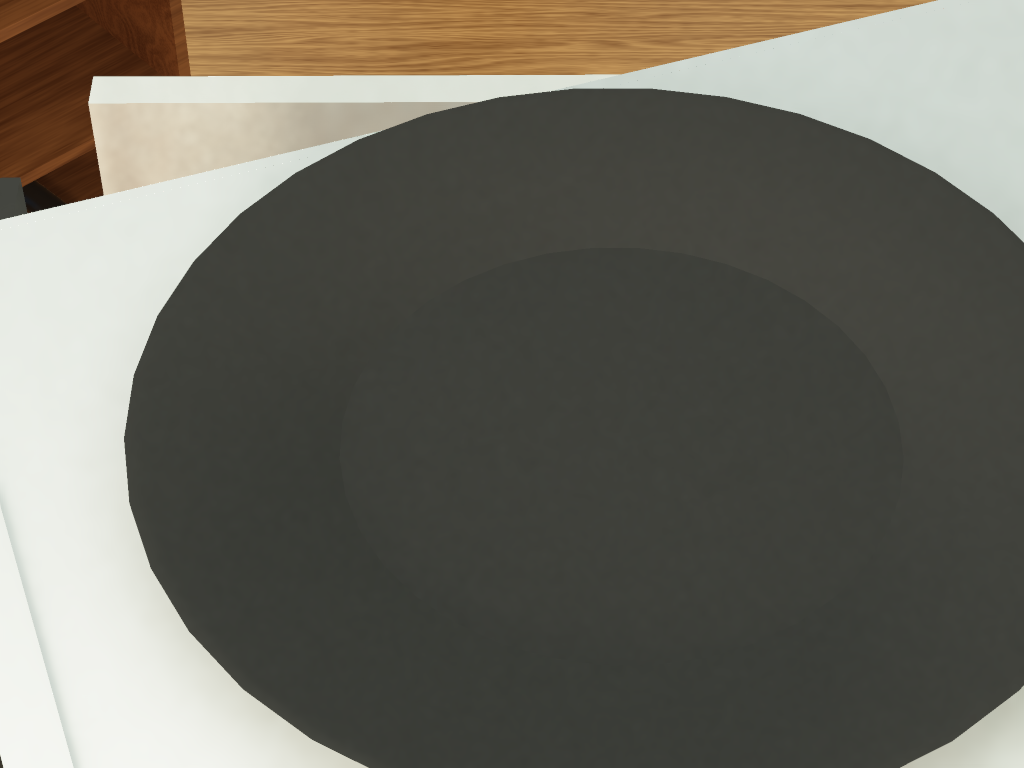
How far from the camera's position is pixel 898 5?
2773mm

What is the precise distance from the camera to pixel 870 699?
0.557 m

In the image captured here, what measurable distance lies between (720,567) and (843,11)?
2.240 metres

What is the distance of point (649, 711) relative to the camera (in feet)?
1.835

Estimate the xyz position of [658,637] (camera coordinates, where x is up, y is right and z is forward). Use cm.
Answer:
(-5.9, 3.4, 58.1)

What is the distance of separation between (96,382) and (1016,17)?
29.5 centimetres

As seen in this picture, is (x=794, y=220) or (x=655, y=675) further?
(x=794, y=220)

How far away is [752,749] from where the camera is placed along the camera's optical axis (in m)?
0.548

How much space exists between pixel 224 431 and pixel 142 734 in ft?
0.274

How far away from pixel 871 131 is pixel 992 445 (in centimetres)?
13.0

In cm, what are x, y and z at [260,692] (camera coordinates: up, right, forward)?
(-6.8, -5.6, 55.6)

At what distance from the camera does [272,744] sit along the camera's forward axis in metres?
0.566

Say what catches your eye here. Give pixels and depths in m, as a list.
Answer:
- plate (598,443): 0.623 m

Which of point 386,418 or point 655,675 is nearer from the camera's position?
point 655,675

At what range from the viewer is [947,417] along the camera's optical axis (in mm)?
623

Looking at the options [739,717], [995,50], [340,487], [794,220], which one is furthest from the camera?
[995,50]

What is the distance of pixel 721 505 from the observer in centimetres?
60.8

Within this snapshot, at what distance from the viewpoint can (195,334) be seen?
635mm
